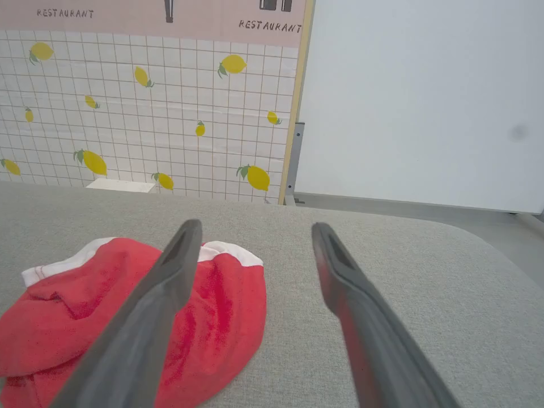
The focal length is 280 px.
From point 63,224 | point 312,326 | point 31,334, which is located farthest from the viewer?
point 63,224

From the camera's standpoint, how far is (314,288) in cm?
30.8

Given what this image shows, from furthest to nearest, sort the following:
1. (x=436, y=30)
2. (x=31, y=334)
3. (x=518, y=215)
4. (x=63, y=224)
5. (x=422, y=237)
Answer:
(x=518, y=215) > (x=436, y=30) > (x=422, y=237) > (x=63, y=224) > (x=31, y=334)

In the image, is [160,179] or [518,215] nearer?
[160,179]

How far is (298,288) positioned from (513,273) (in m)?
0.32

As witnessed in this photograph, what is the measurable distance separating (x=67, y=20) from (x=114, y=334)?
1047 mm

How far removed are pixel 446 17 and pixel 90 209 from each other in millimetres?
1135

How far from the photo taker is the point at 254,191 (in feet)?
3.29

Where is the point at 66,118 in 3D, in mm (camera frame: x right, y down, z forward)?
(-692, -288, 873)

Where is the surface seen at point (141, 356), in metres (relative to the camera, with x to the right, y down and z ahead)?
(-0.029, 0.034, 0.059)

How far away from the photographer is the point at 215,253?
0.868 ft

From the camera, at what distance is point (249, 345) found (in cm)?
22.5

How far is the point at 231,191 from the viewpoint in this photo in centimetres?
100.0

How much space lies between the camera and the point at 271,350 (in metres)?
0.24

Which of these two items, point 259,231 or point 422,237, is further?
point 422,237

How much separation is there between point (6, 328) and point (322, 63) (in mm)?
1033

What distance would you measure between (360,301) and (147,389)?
0.180 ft

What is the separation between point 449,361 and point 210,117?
0.83 metres

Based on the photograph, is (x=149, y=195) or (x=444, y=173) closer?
(x=149, y=195)

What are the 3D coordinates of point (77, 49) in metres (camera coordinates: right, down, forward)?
(-0.582, -0.468, 0.776)

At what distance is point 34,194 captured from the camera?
42.5cm

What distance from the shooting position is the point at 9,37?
2.461 ft

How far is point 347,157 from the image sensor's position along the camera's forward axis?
3.685 ft
